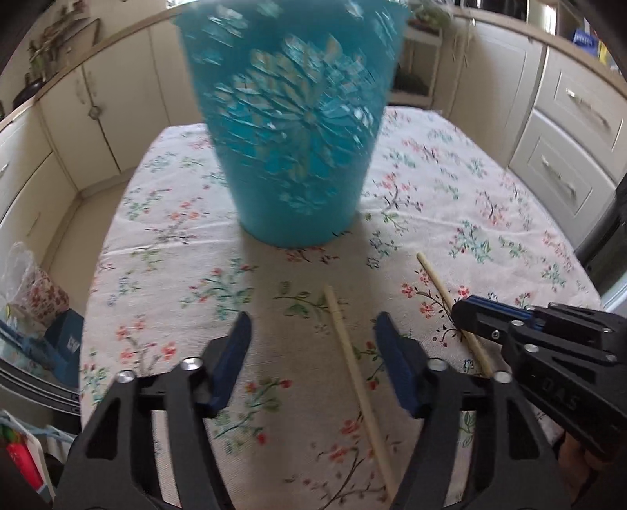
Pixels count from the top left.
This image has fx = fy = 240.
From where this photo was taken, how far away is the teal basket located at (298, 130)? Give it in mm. about 95 mm
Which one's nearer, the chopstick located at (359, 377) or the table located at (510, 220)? the chopstick
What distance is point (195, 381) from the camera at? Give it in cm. about 6.5 cm
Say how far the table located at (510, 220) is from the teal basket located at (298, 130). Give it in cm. about 24.5 cm
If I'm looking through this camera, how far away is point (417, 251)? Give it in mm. about 172 mm
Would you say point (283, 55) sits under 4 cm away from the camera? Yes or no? no
